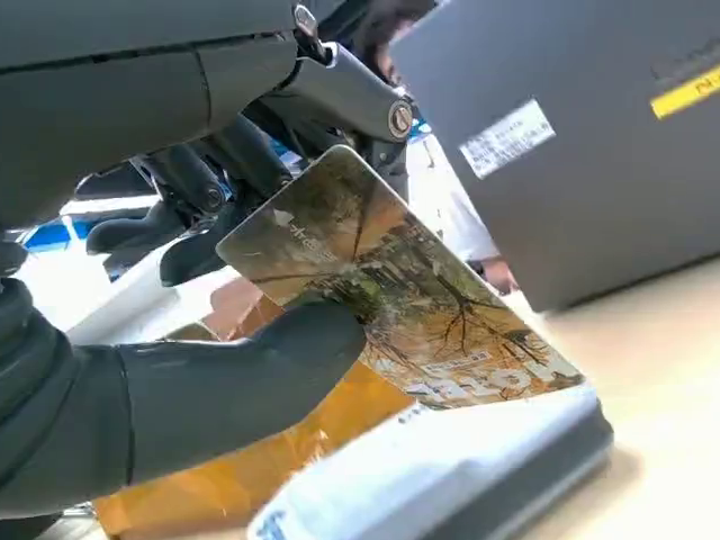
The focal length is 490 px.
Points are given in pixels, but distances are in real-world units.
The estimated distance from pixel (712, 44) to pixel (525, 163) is 5 in.
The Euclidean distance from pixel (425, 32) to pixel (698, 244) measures 10 in.
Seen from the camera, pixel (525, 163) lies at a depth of 14 in.
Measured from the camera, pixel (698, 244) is 13 in away.
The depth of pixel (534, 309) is 16 in.
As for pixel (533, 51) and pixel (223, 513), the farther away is pixel (533, 51).
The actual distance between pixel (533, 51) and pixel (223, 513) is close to 14 in.
